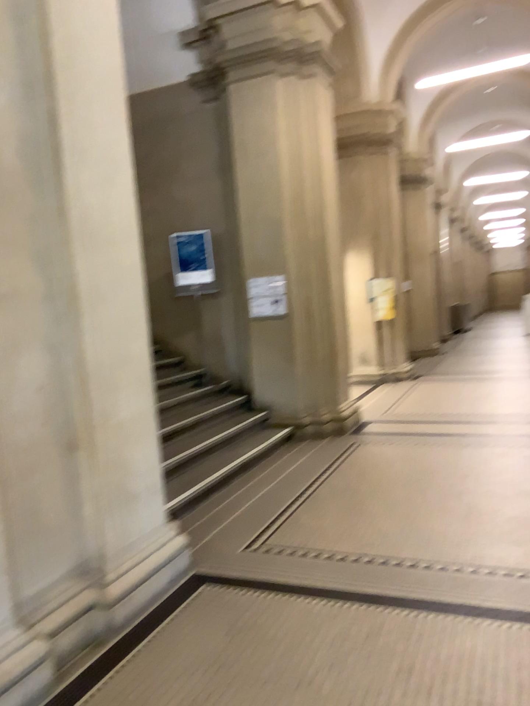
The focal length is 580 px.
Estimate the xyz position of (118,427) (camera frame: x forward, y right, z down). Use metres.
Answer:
(3.01, -0.76, 0.39)

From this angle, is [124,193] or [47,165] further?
[124,193]

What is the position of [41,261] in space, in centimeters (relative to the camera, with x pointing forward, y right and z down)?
(265, -102, -40)

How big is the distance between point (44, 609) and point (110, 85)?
8.35 ft

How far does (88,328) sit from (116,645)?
4.84 feet

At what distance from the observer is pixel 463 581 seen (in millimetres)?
2990

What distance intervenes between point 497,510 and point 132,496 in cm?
240

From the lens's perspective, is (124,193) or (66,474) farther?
(124,193)

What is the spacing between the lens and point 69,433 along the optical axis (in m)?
2.78

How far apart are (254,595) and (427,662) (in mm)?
989

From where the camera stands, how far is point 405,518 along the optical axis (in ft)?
12.8

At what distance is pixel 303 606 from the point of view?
2.89m

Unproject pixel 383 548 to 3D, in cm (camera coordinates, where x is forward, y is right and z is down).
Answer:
(348, 70, 118)

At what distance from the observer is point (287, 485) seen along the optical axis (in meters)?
4.75

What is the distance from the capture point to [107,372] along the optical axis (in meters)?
2.94

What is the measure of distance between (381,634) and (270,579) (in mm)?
794

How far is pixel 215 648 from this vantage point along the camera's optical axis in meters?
2.58

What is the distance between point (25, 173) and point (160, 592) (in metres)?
2.17

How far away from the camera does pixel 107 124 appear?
3004 mm

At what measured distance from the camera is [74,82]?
2.80m
